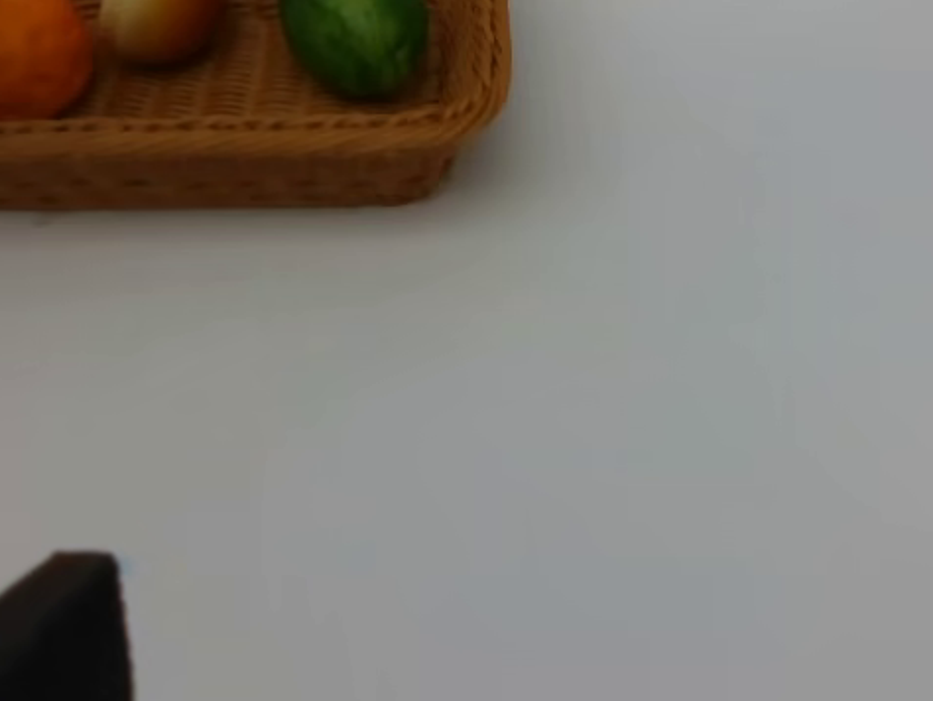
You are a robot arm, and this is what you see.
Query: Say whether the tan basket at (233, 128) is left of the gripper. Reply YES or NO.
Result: YES
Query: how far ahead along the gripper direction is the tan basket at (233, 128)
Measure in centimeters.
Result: 38.4
